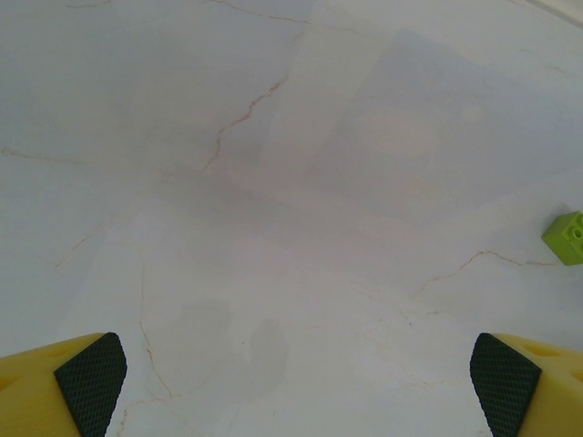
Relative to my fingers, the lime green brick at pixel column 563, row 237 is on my right.
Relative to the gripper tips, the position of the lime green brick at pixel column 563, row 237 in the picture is higher.
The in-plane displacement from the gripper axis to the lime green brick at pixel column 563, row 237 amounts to 216mm right and 66mm down.
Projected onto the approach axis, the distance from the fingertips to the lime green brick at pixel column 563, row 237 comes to 183mm.
